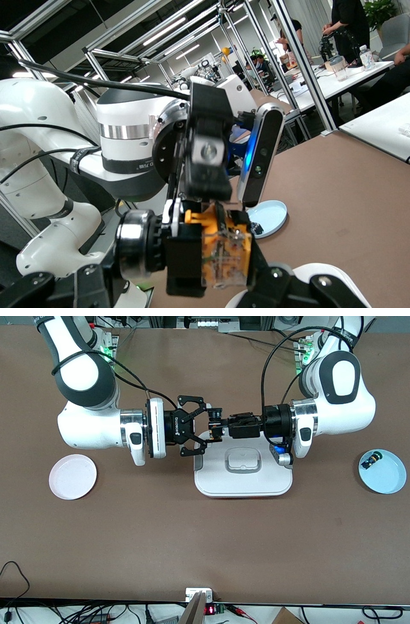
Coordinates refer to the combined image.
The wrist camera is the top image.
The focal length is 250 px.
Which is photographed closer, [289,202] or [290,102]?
[289,202]

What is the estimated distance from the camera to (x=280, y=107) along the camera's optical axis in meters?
0.189

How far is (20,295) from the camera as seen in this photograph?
0.096 m

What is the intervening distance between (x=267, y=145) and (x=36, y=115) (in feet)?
1.331

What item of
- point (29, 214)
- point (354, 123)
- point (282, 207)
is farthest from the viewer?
point (354, 123)

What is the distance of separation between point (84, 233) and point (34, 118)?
1.228 ft

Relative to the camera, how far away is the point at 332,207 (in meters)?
0.769

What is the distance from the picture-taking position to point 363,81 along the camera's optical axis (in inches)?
70.46

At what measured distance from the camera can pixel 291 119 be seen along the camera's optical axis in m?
1.858

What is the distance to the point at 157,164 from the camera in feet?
0.759

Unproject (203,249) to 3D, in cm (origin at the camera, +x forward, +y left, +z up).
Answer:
(11.5, 0.1, -4.4)

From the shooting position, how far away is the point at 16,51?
117.5cm

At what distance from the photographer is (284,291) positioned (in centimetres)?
10.1

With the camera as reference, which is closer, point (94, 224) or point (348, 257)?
point (348, 257)

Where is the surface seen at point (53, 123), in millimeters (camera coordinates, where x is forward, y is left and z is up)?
(421, 262, 54)

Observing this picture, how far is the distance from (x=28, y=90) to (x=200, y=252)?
46.6 centimetres

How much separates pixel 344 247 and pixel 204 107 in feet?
2.152
